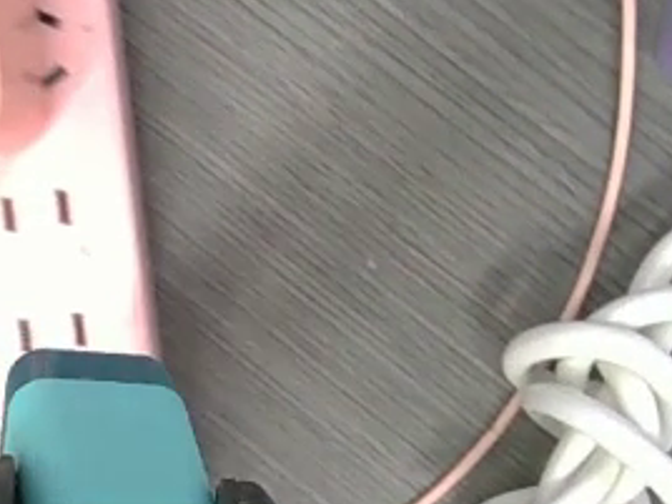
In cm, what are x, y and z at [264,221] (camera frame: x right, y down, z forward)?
(-1.9, -0.7, 27.2)

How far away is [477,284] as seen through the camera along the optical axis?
0.275 meters

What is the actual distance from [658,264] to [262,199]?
0.091 metres

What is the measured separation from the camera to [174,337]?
271 mm

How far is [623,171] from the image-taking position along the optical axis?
275 millimetres

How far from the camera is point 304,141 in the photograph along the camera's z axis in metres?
0.272

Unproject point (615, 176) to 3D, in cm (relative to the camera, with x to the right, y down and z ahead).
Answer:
(6.4, -1.7, 27.3)

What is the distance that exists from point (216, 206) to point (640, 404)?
0.352 feet

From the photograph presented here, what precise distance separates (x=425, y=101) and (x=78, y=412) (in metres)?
0.148

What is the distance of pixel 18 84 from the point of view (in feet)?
0.740

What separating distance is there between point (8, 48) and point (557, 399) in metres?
0.137

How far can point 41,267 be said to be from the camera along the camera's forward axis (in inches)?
9.53

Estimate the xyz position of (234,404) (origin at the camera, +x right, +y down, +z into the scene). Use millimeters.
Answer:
(-26, 39, 273)

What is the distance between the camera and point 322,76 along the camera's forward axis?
27.1 centimetres

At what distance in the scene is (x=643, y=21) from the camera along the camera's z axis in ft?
0.901

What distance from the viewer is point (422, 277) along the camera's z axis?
274 millimetres

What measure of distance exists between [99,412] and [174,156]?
0.129m
